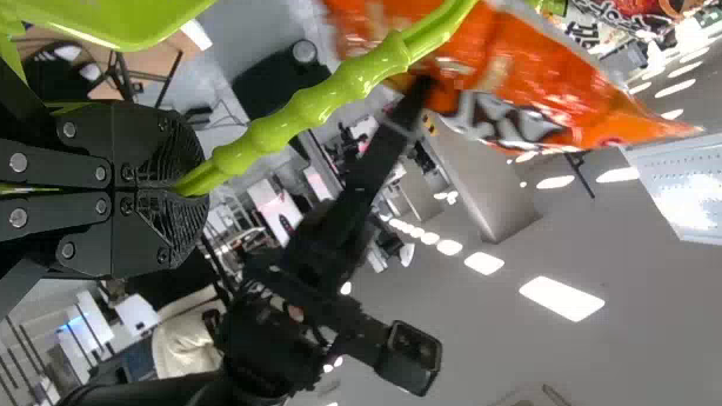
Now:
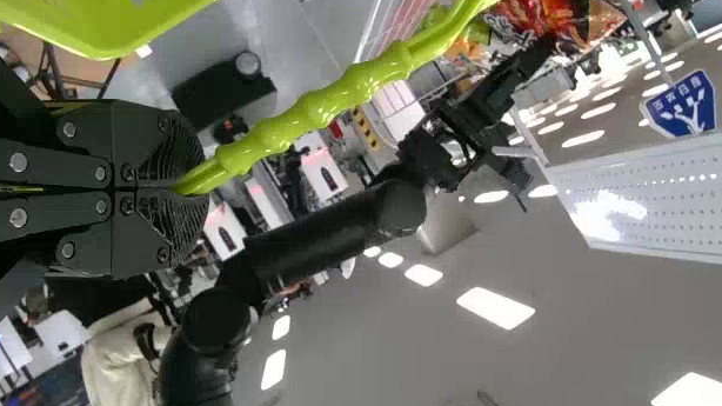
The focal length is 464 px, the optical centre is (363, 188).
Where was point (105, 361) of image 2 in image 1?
[175, 345]
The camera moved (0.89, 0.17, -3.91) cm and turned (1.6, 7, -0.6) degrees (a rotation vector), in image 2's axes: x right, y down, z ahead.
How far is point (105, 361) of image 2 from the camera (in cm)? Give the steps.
In image 1: (175, 345)
Lens distortion: small
Corrected for the turn = (175, 345) rotated by (-1.6, -7, 0.6) degrees = (101, 367)
Shift in y = 367 - 361 = 6 px, too small to triangulate
Depth by eye ≈ 167.8 cm
